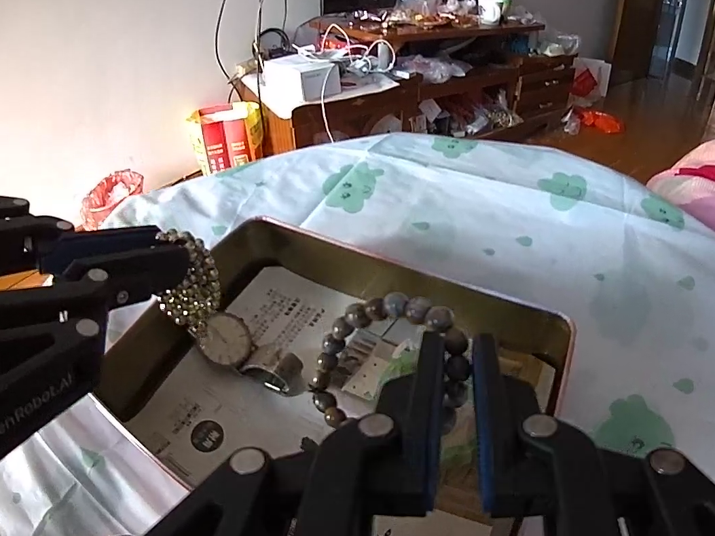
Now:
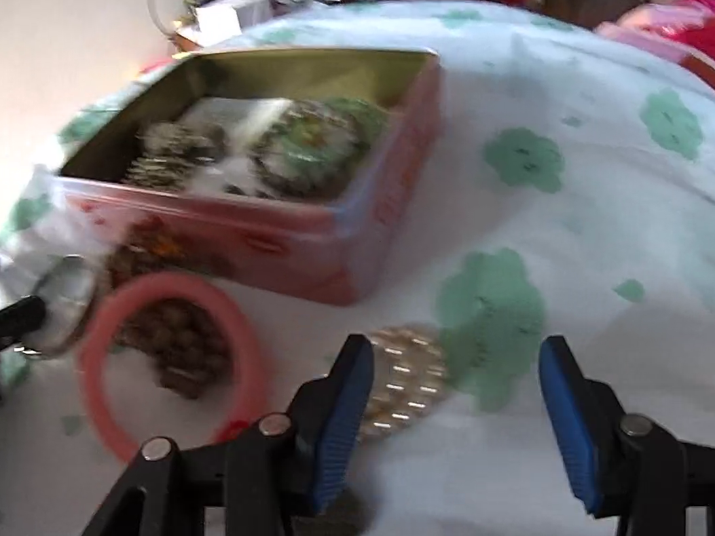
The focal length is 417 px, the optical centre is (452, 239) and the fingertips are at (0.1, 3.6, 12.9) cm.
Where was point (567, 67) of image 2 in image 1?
[680, 289]
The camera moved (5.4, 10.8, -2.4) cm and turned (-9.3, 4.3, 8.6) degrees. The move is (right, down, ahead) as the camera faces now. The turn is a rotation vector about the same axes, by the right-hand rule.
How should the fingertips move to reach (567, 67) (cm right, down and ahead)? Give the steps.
Same point in image 1: (680, 289)
Lens distortion: too large to triangulate
Estimated depth: about 30.7 cm
Right of the camera: about 9.3 cm
Down from the camera: about -13.8 cm
From the fingertips = (right, down, depth) - fingertips = (9.3, -13.8, 30.7) - (0.1, 3.6, 12.9) = (9.2, -17.4, 17.8) cm
If I closed now, would that point be between the fingertips? no
